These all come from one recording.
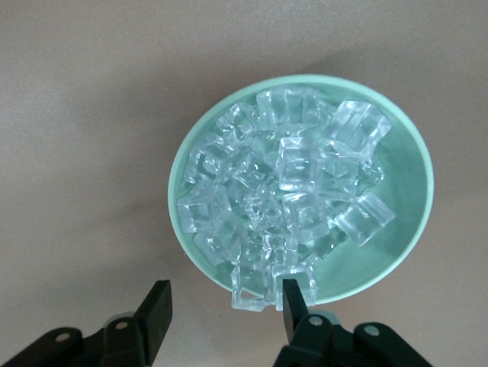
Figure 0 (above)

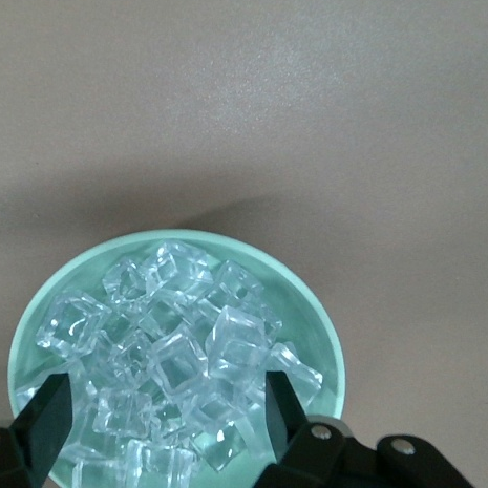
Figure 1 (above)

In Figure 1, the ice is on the left.
